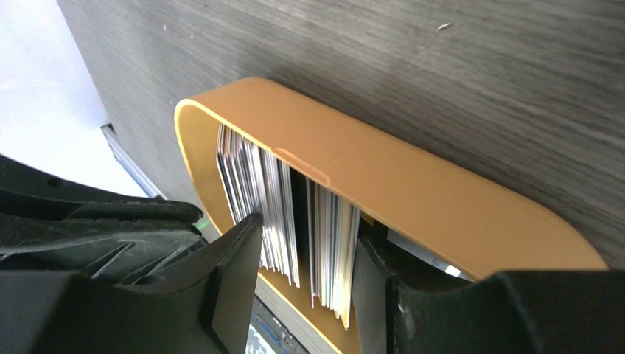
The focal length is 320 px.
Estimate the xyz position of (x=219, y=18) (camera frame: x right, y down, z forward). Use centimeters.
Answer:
(-4.7, -8.4, 16.5)

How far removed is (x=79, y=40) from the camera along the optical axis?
1.325 ft

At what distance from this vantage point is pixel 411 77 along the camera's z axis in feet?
0.34

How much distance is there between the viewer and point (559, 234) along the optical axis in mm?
87

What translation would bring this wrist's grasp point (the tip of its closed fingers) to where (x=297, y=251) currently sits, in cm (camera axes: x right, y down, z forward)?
(-0.2, 1.6, 0.5)

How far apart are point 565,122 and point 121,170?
768mm

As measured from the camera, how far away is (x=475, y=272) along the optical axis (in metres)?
0.08

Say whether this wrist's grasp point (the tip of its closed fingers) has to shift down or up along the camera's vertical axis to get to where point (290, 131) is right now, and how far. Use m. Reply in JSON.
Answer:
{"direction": "up", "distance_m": 0.036}

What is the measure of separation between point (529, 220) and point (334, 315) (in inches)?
4.12

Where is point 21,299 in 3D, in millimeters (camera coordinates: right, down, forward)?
(-29, 12, 32)

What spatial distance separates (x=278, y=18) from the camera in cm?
13.5

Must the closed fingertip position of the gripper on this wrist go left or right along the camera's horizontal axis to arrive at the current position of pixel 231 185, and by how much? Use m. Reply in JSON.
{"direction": "left", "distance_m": 0.035}

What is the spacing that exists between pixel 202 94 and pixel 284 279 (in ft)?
0.34

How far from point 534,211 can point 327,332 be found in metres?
0.11

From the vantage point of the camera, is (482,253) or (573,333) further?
(482,253)

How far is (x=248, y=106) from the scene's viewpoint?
0.13 meters

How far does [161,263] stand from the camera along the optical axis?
7.37 inches

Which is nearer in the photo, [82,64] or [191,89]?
[191,89]

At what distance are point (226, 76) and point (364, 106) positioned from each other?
0.10 m

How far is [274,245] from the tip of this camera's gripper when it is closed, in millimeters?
22

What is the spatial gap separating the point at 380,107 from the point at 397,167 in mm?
27

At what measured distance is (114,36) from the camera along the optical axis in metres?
0.30

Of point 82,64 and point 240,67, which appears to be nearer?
point 240,67

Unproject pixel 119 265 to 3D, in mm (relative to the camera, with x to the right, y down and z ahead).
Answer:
(-108, 48, 181)

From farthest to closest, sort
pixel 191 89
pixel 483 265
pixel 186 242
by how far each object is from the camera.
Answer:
pixel 191 89 → pixel 186 242 → pixel 483 265

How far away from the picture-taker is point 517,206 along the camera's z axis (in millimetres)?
93

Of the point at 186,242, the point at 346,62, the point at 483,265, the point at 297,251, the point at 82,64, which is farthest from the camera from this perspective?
the point at 82,64
